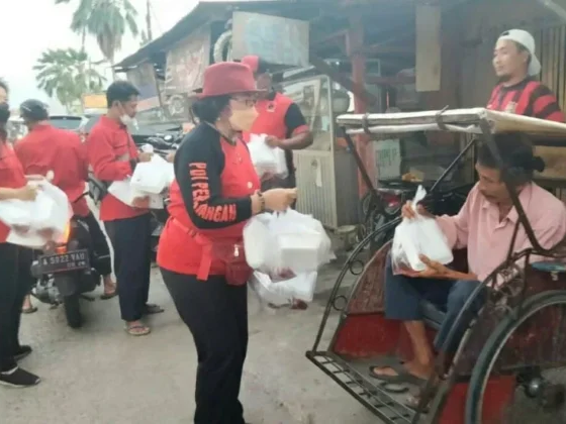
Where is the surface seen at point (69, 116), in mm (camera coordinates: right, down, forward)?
(-5130, -2292, 13831)

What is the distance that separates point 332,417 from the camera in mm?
3229

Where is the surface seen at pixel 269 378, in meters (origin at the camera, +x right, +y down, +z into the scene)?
(-0.09, 1.09, 3.77)

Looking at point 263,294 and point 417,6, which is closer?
point 263,294

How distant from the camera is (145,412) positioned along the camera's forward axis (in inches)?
135

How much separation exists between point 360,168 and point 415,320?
905 millimetres

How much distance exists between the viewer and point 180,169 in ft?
8.10

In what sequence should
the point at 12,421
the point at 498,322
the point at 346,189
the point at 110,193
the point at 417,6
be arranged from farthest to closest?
1. the point at 346,189
2. the point at 417,6
3. the point at 110,193
4. the point at 12,421
5. the point at 498,322

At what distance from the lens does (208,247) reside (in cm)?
260

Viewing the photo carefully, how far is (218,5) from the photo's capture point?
5.96 metres

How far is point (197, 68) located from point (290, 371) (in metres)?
5.53

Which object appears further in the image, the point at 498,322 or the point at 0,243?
the point at 0,243

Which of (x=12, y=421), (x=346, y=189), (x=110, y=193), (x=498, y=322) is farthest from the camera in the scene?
(x=346, y=189)

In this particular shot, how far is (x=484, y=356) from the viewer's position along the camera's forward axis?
2.31m

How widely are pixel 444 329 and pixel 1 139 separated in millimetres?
2931

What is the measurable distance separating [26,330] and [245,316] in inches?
115

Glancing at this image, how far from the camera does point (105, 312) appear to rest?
5.31m

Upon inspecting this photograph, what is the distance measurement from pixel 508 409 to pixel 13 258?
9.92 ft

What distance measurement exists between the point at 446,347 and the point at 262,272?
33.9 inches

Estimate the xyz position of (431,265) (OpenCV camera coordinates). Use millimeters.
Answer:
(710, 254, 2764)

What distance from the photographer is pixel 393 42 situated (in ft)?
22.5

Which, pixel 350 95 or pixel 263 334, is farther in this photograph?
pixel 350 95

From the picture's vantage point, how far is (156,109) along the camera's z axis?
14.0 meters
